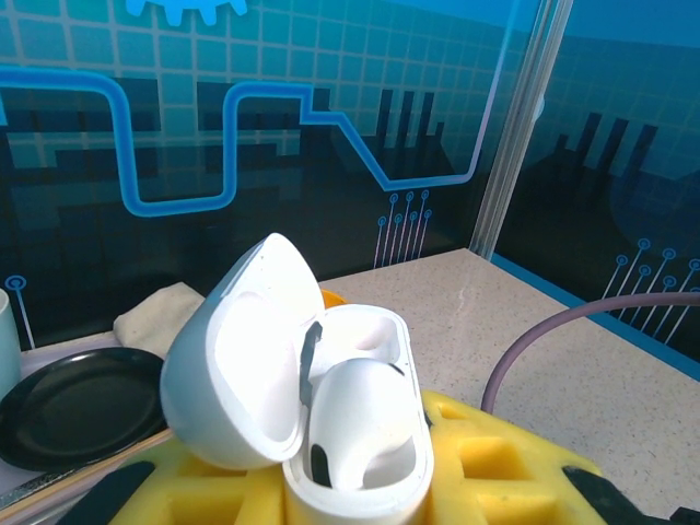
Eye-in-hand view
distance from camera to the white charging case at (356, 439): 0.056 meters
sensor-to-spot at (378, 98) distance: 0.609 meters
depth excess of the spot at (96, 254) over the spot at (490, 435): 0.408 meters
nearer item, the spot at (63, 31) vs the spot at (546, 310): the spot at (63, 31)
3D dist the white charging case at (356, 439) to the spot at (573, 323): 0.721 meters
